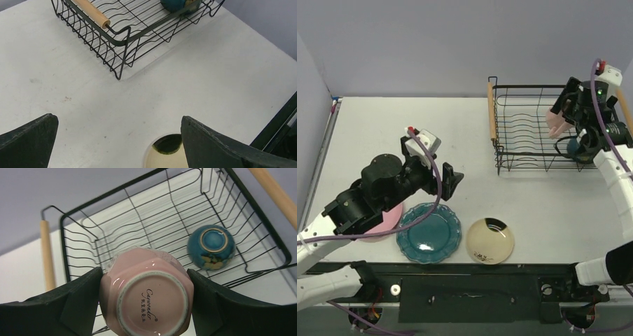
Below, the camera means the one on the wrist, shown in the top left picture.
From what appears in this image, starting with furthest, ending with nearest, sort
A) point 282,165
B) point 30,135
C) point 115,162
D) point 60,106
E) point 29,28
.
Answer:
point 29,28 > point 60,106 > point 115,162 > point 30,135 > point 282,165

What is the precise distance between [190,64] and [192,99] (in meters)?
0.10

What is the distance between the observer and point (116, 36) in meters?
0.58

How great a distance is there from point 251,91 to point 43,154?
0.57 metres

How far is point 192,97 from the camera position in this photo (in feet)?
1.76

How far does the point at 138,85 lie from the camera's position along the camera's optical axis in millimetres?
528

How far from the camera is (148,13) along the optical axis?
651 millimetres

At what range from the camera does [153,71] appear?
0.56m

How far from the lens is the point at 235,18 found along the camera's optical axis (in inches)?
28.26

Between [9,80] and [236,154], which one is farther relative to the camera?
[9,80]

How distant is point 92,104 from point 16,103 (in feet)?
0.57

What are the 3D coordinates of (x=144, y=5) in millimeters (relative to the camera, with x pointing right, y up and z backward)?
(-14, 242, -667)

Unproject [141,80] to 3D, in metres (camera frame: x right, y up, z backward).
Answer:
(-0.018, 0.008, -0.535)

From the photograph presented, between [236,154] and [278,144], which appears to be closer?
[236,154]

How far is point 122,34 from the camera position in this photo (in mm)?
595

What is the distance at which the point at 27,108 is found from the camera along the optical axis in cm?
44.5

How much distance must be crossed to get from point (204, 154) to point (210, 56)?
543 millimetres

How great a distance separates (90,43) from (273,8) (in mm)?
549

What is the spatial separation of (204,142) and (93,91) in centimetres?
42.3

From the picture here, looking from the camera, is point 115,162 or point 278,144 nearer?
point 115,162

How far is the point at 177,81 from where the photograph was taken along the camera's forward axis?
0.55 metres

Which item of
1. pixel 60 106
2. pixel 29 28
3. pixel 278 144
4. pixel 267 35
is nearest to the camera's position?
pixel 60 106

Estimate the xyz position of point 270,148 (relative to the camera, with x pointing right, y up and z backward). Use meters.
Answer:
(0.277, -0.149, -0.507)
